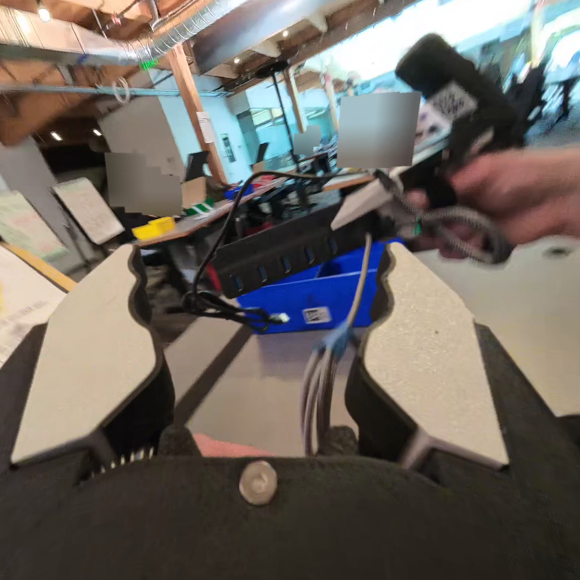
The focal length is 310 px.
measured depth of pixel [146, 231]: 99.5 inches.
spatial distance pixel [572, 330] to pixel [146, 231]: 106.1 inches.
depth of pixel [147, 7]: 136.4 inches.
